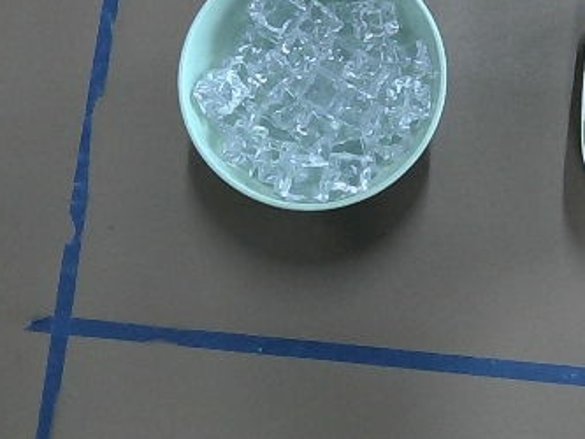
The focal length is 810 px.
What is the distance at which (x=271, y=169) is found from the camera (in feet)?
1.377

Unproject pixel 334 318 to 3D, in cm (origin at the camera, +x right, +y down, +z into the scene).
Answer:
(2.3, 5.5, 44.8)

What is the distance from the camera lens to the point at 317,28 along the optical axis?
427mm

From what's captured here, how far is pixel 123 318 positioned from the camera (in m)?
0.467

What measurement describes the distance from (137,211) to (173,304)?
5.7 cm

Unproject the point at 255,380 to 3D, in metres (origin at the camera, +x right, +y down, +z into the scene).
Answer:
(-0.020, 0.088, 0.452)

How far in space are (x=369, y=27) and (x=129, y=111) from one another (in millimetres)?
150

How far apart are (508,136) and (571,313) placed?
0.103 meters

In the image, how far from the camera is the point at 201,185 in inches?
18.42

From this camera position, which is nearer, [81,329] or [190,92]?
[190,92]

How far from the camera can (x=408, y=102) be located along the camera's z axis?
1.360 feet

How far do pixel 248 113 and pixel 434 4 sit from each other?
128mm

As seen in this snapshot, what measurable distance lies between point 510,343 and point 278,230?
0.465 feet

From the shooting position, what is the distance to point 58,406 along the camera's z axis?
0.467 meters

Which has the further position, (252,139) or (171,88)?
(171,88)

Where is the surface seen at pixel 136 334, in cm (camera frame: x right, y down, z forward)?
(-8.6, 6.4, 46.5)

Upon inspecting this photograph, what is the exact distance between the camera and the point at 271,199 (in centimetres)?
40.5

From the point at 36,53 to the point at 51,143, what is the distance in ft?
0.181

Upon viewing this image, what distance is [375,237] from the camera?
1.475ft

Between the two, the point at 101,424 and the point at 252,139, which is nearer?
the point at 252,139

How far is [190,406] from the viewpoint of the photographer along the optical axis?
17.94 inches
